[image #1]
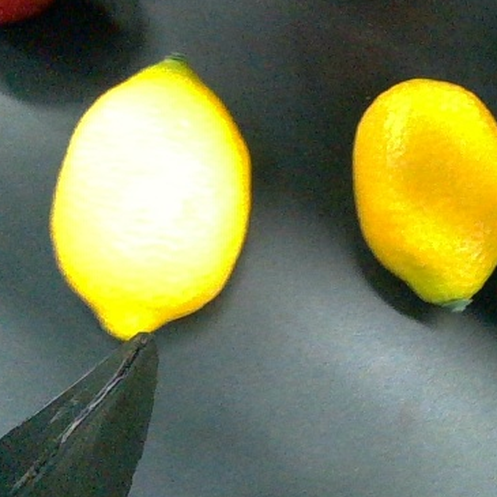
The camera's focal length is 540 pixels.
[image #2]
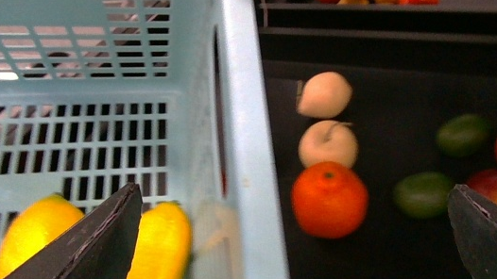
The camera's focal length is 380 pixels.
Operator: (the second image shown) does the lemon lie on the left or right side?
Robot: left
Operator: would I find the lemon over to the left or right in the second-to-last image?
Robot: left
